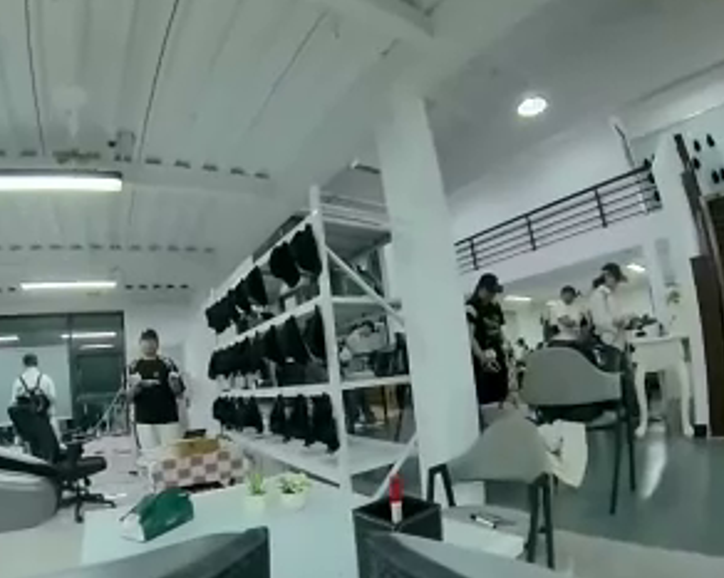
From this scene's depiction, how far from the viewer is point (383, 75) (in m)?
2.108

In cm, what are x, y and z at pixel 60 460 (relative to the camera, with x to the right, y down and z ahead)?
(-264.9, 143.8, 245.0)

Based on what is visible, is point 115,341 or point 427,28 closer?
point 427,28

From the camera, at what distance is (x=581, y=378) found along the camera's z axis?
1.531 m

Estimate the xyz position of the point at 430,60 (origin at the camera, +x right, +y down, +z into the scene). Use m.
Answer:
(0.374, -1.207, 1.890)

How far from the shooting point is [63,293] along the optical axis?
153.47 inches

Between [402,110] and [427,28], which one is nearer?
[427,28]

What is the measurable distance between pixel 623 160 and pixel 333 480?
6298 mm

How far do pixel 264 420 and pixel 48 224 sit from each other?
116.27 inches

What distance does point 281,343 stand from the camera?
186.1 centimetres

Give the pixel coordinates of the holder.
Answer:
[397, 519]

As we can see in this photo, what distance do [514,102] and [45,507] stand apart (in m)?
7.183

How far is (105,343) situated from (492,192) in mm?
6847

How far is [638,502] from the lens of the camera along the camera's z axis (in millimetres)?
1420

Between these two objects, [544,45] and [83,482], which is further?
[544,45]

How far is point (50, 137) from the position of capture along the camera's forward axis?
1992 millimetres

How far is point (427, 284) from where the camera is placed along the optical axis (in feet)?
6.033

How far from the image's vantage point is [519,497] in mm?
1706
